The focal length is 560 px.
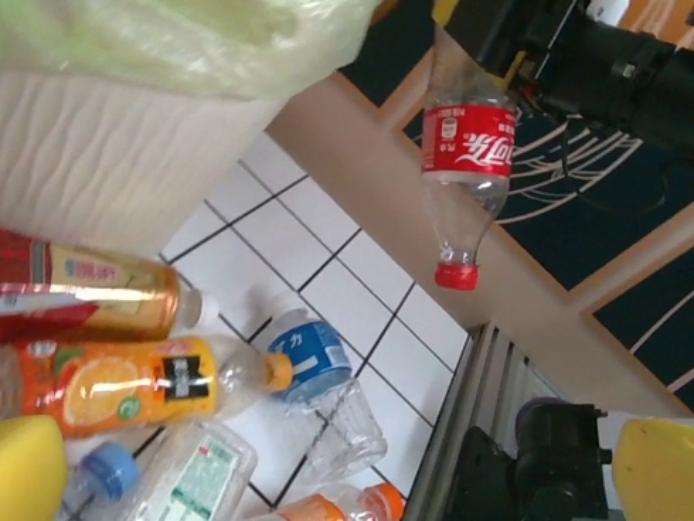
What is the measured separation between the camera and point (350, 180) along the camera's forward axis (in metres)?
0.797

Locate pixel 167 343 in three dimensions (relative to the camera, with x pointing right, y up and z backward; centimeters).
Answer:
(-12.2, -5.6, -37.9)

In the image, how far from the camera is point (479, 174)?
370 millimetres

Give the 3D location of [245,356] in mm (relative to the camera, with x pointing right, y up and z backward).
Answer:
(-75, -70, -412)

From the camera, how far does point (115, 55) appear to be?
0.268 meters

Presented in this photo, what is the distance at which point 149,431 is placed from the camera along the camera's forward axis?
390 millimetres

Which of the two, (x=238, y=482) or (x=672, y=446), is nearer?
(x=672, y=446)

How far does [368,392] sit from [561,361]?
14.40 inches

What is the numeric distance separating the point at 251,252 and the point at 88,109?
0.959ft

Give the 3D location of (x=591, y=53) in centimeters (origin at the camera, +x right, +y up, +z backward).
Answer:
(14.7, 12.5, -33.5)

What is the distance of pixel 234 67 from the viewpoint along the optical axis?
0.938 feet

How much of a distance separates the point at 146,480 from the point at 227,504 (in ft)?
0.162

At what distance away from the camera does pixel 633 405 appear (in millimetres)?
784

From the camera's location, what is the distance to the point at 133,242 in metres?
0.400

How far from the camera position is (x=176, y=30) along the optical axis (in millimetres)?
263

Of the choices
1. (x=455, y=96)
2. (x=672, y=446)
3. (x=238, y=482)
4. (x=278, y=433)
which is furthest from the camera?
(x=278, y=433)

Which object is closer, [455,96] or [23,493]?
[23,493]

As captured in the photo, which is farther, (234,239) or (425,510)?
(234,239)

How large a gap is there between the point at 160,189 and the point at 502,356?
1.818ft

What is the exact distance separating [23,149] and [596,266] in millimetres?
655

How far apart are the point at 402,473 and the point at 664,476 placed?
0.465m

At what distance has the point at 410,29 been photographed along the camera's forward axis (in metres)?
0.688

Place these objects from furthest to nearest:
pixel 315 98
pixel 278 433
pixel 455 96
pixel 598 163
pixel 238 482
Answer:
pixel 315 98, pixel 598 163, pixel 278 433, pixel 455 96, pixel 238 482
